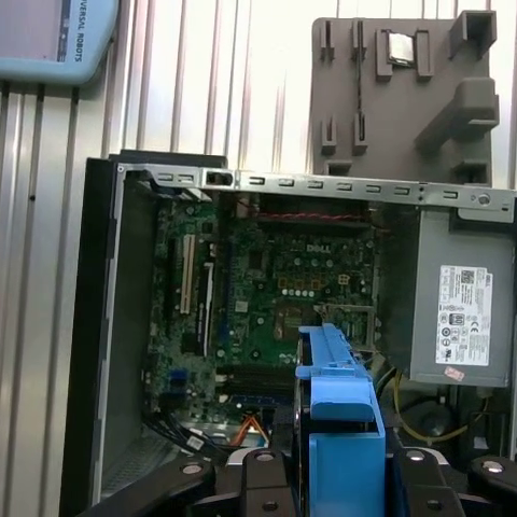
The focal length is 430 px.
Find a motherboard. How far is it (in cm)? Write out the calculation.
Location: (253, 277)
Endpoints: (152, 307), (376, 325)
Size in pixels = √((376 - 152)² + (325 - 307)²) = 225 px
Physical size ≈ 24.5 cm
Depth = focal length × physical size / size in pixels = 430 × 24.5 / 225 = 46.8 cm
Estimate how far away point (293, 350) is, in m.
0.474
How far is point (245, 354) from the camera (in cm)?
47.2
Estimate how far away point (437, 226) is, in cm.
33.9
